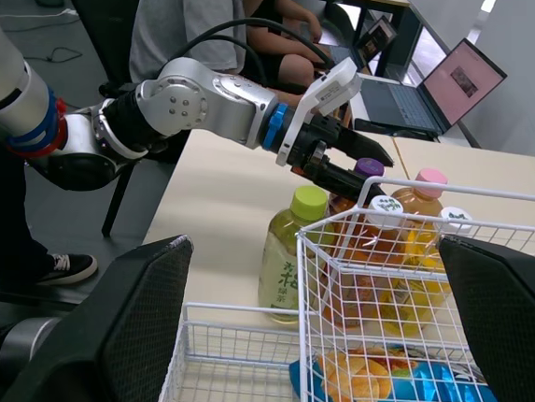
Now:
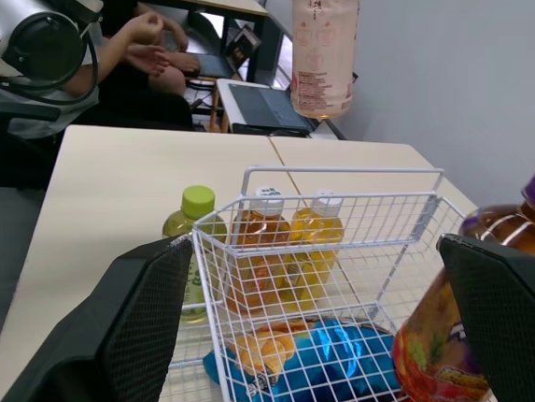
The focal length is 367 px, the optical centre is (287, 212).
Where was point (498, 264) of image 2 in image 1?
on the gripper
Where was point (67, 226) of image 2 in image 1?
[187, 205]
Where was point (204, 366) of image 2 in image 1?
[290, 373]
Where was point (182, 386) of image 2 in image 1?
[265, 388]
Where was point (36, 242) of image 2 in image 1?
[159, 216]
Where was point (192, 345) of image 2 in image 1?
[281, 348]
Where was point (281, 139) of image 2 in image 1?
[405, 142]
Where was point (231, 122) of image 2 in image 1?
[353, 116]
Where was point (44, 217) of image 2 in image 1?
[169, 193]
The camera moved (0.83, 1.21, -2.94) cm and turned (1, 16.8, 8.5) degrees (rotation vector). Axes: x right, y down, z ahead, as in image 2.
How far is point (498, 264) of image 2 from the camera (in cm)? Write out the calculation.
Match in image 1: it moves with the camera, so can't triangulate
Estimated depth ≈ 7.7 cm
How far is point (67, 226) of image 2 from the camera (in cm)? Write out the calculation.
Match in image 1: (187, 205)
Lens distortion: small
Corrected for the turn = (187, 205) rotated by (-1, -16.8, -8.5) degrees = (58, 237)
Parallax in y = 237 - 226 = 11 px
Pixels from centre = 237 - 212 = 25 px
Depth = (focal length * move down - pixels from centre * move ahead) / parallax = (367 * 1.21 - 25 * (-2.94)) / 11 = (444.07 - (-73.5)) / 11 = 517.57 / 11 = 47.1 cm
